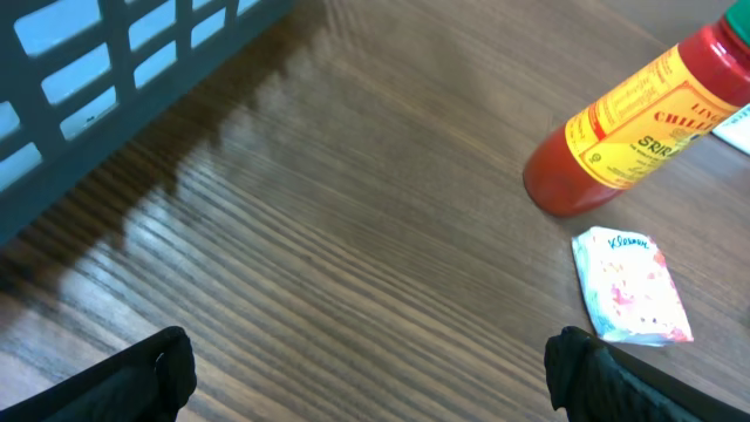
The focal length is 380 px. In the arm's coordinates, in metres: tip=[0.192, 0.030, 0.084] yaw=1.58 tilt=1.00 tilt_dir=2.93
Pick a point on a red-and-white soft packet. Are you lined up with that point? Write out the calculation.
Red-and-white soft packet: at (636, 311)
Spot straight below the gripper: (305, 380)
Offset right in the image ~ 0.196 m
Offset up in the image ~ 0.044 m
Image right, in the arm's axes = (cos(yaw), sin(yaw)) = (cos(1.58), sin(1.58)) = (-0.009, 1.000)
Image up, in the arm's axes = (-sin(yaw), cos(yaw)) = (-1.000, -0.009)
Move = offset right * image right + offset up * image up = 0.196 * (-0.009, 1.000) + 0.044 * (-1.000, -0.009) = (-0.046, 0.196) m
Target = tip + move = (0.192, 0.030) + (-0.046, 0.196) = (0.146, 0.226) m
Length of the move = sqrt((-0.046)**2 + 0.196**2) = 0.201 m
Lined up (within 0.02 m)? 0.201 >= 0.02, so no
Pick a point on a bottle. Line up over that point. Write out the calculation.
Bottle: at (673, 101)
Spot straight below the gripper: (305, 380)
Offset right in the image ~ 0.160 m
Offset up in the image ~ 0.131 m
Image right, in the arm's axes = (cos(yaw), sin(yaw)) = (cos(1.58), sin(1.58)) = (-0.009, 1.000)
Image up, in the arm's axes = (-sin(yaw), cos(yaw)) = (-1.000, -0.009)
Move = offset right * image right + offset up * image up = 0.160 * (-0.009, 1.000) + 0.131 * (-1.000, -0.009) = (-0.132, 0.159) m
Target = tip + move = (0.192, 0.030) + (-0.132, 0.159) = (0.060, 0.189) m
Length of the move = sqrt((-0.132)**2 + 0.159**2) = 0.207 m
Lined up already (within 0.02 m)? 0.207 >= 0.02, so no
